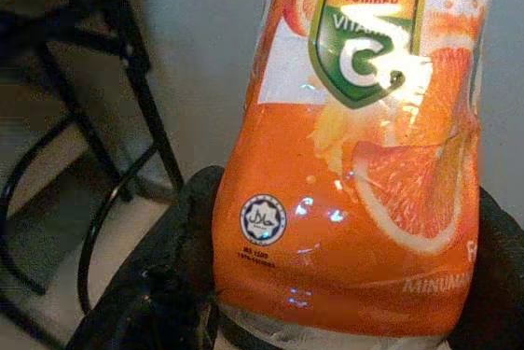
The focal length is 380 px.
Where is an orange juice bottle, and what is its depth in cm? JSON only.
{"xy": [347, 214], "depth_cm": 6.1}
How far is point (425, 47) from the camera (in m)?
0.064
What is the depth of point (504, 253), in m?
0.064
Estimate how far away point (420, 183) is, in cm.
6.2
